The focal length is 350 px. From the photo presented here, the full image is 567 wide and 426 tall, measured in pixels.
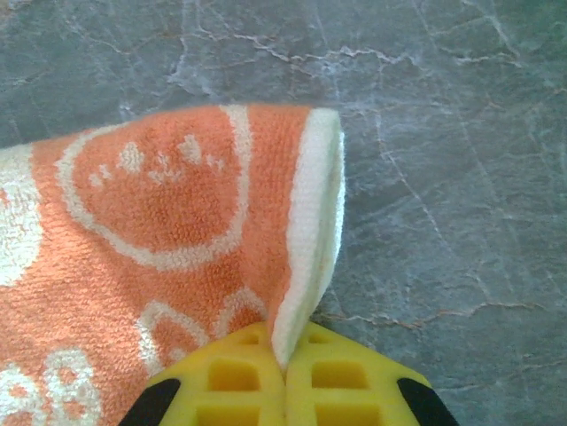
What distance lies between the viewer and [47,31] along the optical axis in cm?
10.2

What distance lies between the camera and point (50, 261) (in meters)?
0.088

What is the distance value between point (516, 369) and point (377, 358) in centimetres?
4.5

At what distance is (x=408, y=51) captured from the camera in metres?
0.088

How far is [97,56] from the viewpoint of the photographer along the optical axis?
100mm

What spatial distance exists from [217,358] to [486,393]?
0.234 feet

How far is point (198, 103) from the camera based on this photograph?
0.096 metres

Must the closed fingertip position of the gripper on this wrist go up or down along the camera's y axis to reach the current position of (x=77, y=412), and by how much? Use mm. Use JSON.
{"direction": "down", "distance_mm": 20}

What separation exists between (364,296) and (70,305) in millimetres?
78

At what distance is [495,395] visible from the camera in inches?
3.52

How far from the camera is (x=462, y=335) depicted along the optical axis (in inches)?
3.53

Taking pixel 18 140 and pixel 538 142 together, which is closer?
pixel 538 142

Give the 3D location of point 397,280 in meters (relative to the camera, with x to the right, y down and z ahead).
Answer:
(0.029, 0.019, 0.091)

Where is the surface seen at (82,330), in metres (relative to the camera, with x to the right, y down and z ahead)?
(-0.054, 0.032, 0.091)

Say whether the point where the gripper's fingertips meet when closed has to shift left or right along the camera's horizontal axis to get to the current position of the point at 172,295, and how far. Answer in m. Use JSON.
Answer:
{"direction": "left", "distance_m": 0.030}

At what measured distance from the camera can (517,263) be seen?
0.285 ft

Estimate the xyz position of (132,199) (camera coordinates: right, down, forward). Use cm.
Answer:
(-3.7, -0.3, 8.3)

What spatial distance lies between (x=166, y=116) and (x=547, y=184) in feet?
0.312

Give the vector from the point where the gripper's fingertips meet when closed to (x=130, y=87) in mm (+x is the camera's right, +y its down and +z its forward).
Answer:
(-45, -70, 6)

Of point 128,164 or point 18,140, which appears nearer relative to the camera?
point 128,164

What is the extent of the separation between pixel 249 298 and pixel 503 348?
6.7 centimetres

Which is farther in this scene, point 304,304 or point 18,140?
point 18,140

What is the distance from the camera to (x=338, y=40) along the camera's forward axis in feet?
0.296

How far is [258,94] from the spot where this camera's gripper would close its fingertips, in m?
0.067
